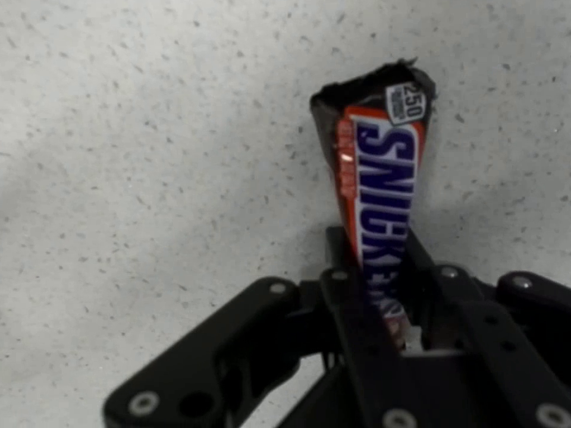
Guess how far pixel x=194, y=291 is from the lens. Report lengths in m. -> 0.194
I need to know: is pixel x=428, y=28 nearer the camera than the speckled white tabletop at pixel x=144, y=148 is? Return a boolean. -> True
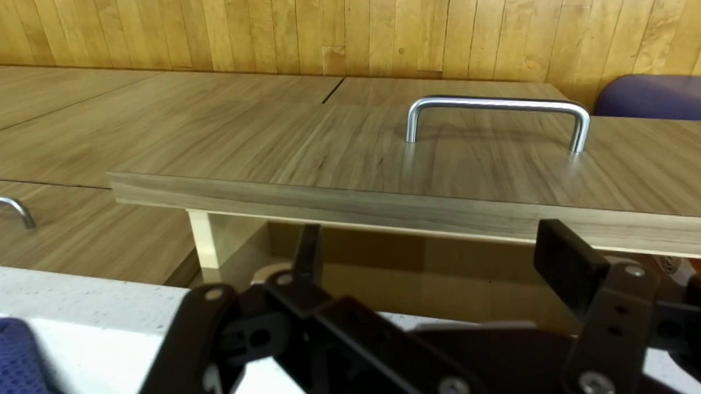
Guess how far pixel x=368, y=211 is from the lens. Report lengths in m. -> 0.214
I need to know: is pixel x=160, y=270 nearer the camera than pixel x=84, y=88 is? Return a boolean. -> True
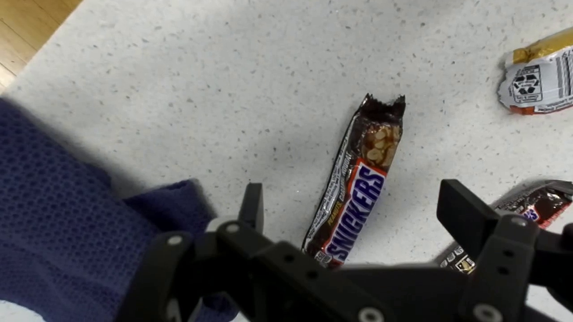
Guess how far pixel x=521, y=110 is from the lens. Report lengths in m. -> 0.203
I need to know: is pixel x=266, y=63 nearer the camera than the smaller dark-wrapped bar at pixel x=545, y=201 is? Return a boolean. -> True
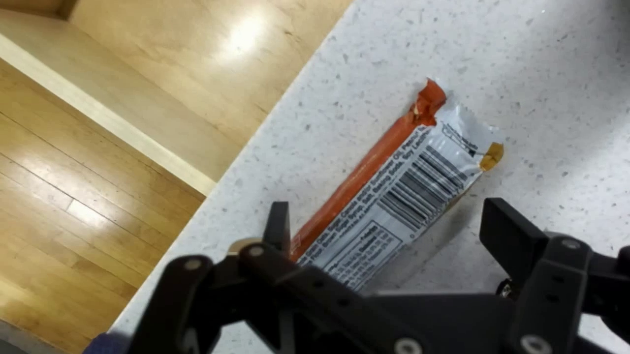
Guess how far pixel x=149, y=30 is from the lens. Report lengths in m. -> 0.295
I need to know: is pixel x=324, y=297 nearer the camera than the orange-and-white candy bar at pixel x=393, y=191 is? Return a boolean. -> True
